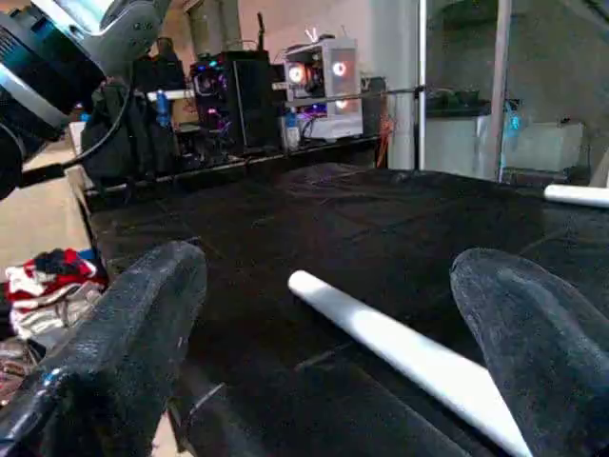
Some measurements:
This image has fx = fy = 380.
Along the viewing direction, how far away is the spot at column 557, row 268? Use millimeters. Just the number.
413

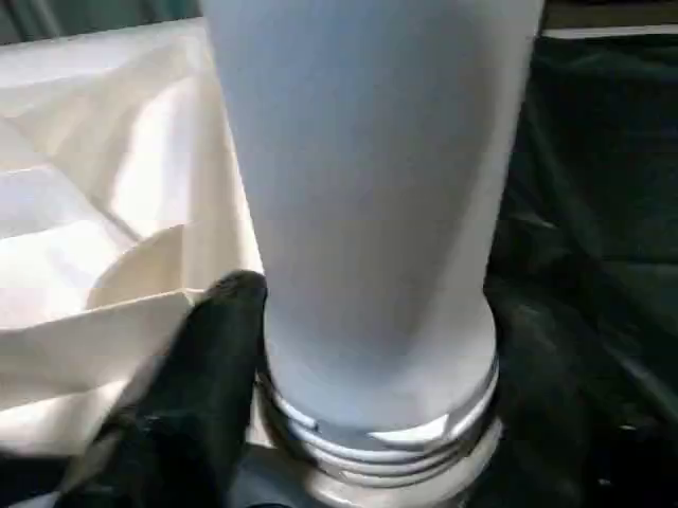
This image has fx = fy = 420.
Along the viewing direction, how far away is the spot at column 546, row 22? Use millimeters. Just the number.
878

